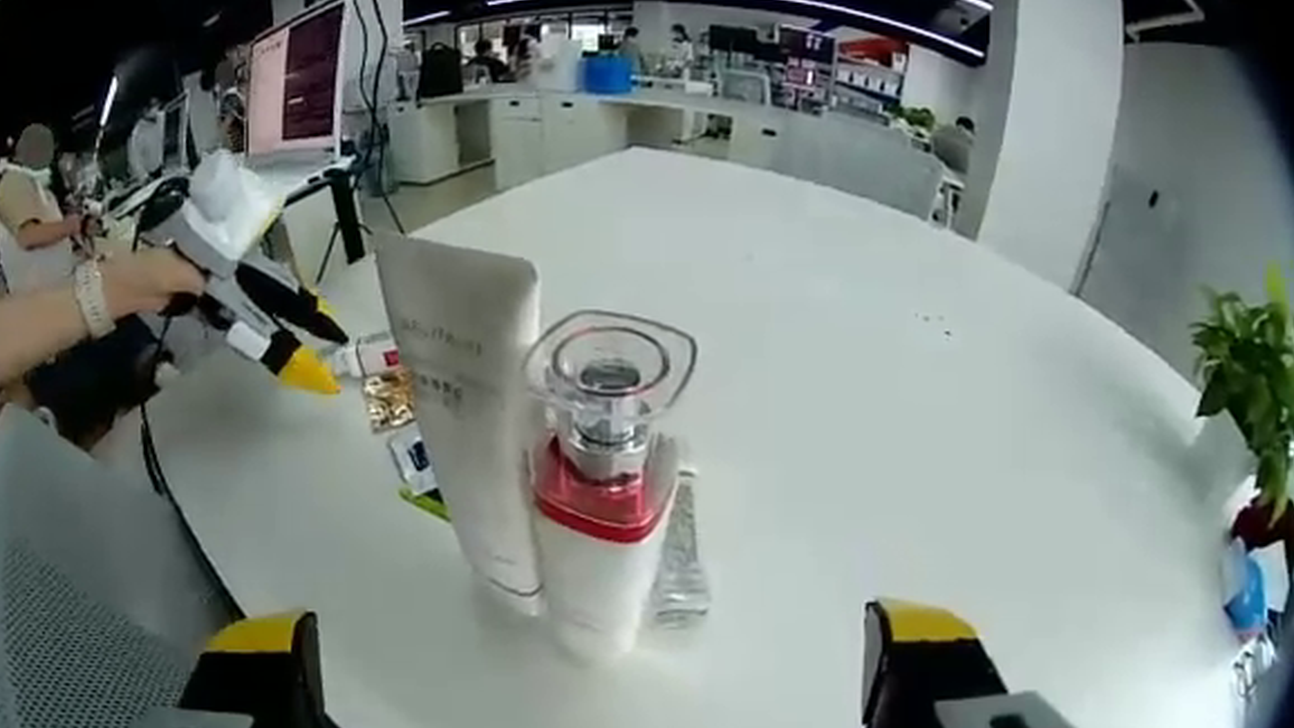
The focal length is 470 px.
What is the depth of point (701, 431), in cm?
32.1
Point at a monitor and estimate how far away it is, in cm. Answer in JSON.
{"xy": [294, 72], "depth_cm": 44.2}
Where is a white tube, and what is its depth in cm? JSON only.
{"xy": [464, 308], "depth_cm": 11.5}
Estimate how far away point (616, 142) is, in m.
2.497
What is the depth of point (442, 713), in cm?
17.9
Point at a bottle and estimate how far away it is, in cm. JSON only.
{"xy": [607, 370], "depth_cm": 11.1}
